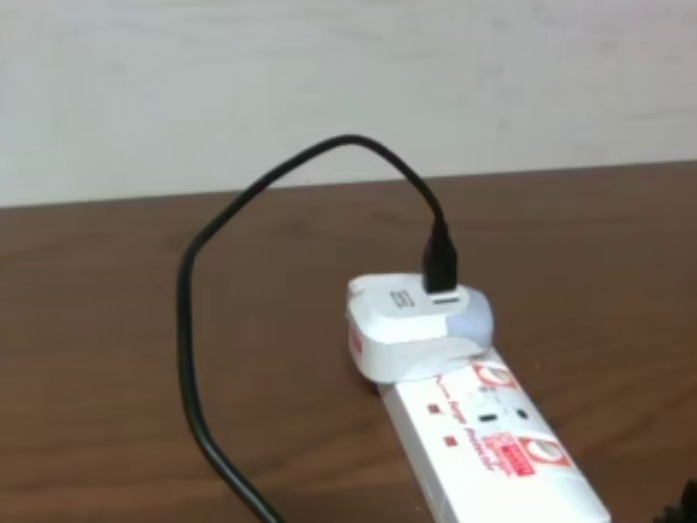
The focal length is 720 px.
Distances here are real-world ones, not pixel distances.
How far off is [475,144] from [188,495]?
0.438m

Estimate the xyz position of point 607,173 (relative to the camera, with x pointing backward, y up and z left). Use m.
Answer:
(-0.670, 0.079, -0.233)

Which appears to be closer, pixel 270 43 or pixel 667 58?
pixel 270 43

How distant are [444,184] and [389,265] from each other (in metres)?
0.166

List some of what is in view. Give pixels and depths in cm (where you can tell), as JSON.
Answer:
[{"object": "black charger cable", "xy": [188, 385]}, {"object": "white adapter", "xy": [406, 321], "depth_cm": 34.6}]

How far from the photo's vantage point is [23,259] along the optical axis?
499 mm

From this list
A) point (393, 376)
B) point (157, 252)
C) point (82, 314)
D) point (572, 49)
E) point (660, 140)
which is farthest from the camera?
point (660, 140)

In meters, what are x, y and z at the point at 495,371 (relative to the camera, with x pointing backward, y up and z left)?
(-0.351, -0.054, -0.070)

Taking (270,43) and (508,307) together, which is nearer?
(508,307)

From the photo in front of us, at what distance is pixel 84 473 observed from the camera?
320mm

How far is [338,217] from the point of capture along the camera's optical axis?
1.878 feet

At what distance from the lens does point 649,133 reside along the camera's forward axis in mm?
685

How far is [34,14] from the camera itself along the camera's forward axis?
1.707 ft

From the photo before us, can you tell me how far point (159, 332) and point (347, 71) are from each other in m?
0.283

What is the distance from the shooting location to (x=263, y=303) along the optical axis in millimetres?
455

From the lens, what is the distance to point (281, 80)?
1.919ft

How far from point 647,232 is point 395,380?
0.307 meters

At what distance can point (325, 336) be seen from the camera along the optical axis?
42.4cm
